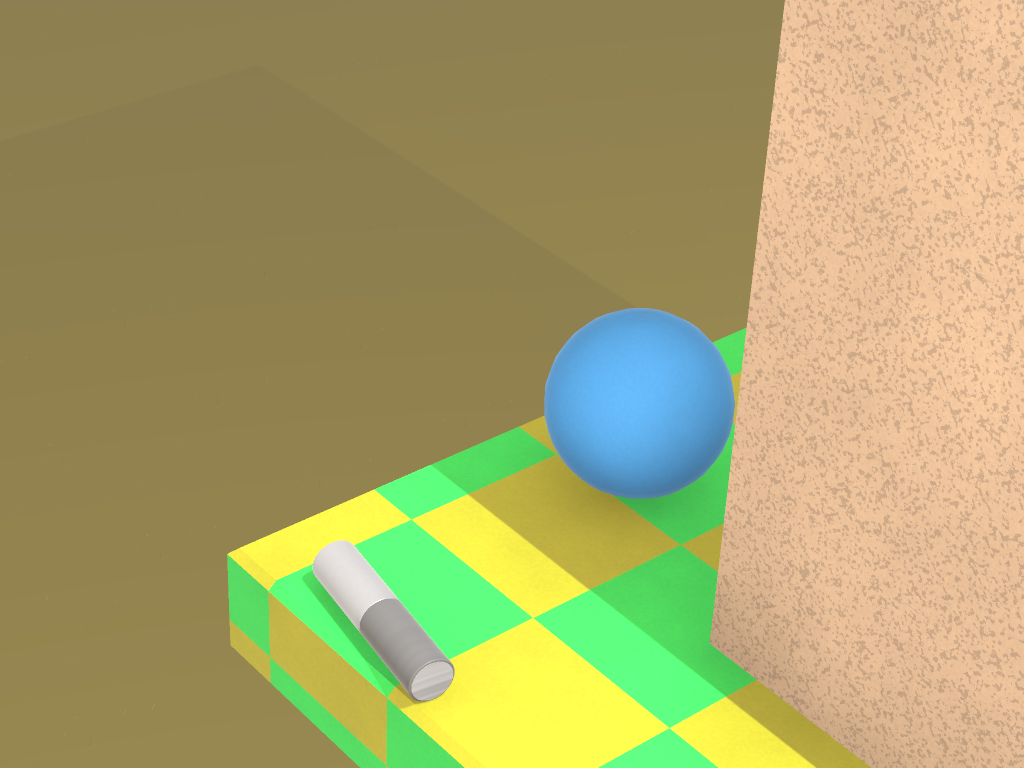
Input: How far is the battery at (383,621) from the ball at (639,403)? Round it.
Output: 0.07 meters
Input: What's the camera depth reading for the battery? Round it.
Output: 0.46 meters
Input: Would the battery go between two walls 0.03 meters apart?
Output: yes
